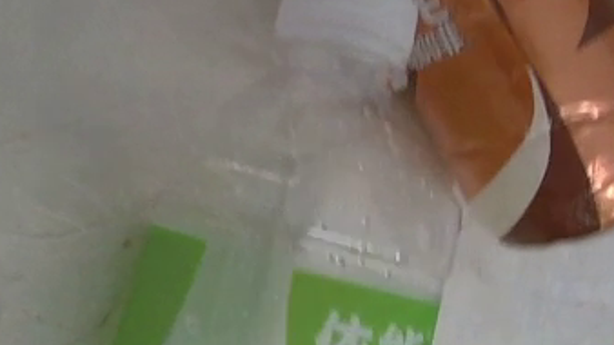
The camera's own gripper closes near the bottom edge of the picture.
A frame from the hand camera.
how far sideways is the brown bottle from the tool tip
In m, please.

0.068 m right or so.

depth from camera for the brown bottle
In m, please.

That's 0.164 m.

